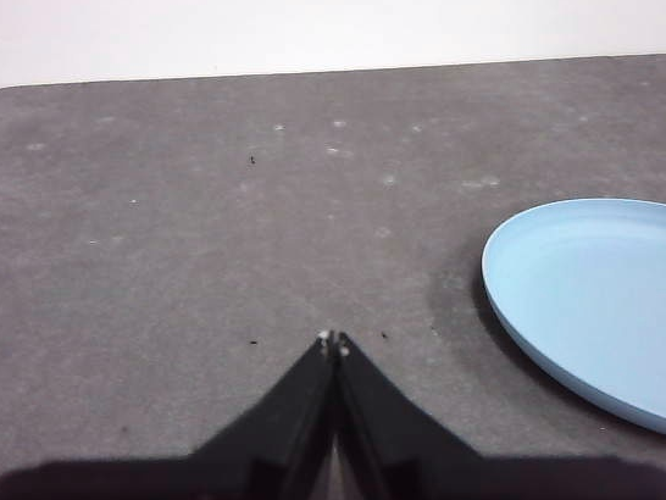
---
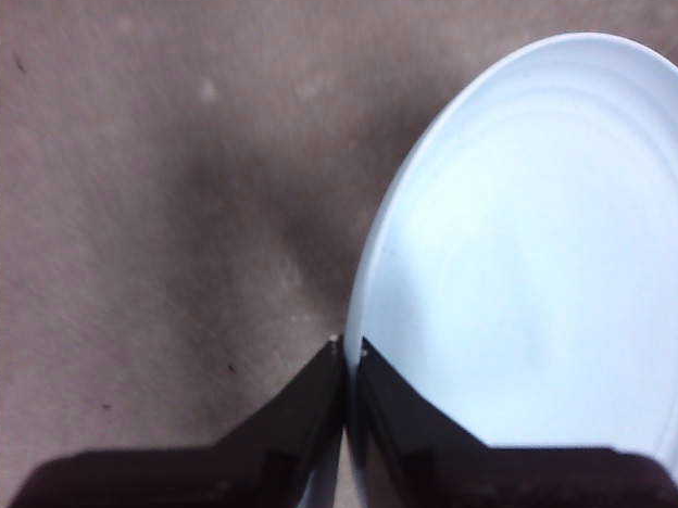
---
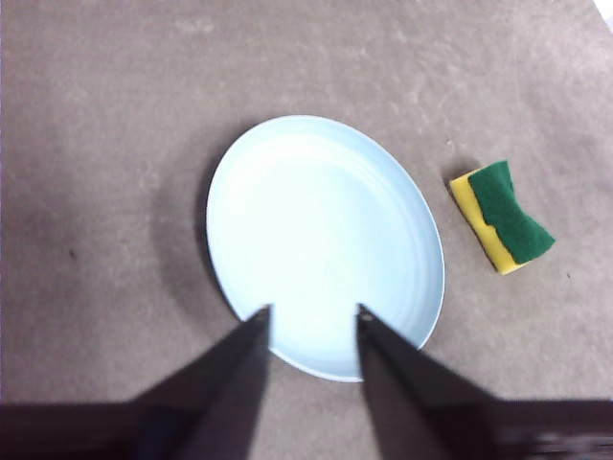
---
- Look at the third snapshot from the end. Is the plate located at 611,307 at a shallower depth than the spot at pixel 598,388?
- no
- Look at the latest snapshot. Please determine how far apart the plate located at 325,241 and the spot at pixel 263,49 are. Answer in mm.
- around 185 mm
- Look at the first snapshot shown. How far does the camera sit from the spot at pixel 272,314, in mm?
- around 326 mm
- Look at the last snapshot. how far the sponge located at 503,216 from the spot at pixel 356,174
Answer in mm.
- around 141 mm
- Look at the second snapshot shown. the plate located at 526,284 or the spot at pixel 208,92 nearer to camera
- the plate located at 526,284
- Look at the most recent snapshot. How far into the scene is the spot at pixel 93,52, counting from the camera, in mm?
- around 309 mm
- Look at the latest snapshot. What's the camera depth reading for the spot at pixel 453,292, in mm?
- around 392 mm
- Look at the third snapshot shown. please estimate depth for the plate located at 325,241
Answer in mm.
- around 338 mm
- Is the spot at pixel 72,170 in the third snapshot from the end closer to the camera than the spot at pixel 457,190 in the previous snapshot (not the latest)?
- no
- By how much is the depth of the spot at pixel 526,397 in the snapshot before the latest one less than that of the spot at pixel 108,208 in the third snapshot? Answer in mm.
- 91 mm
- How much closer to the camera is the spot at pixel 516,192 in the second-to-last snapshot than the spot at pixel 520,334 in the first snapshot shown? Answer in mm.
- 103 mm
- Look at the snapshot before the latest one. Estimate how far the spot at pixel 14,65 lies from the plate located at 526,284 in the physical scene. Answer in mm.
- around 372 mm
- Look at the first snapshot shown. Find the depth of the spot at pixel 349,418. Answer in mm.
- around 99 mm
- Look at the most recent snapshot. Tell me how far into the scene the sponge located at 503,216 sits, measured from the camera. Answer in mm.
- around 396 mm
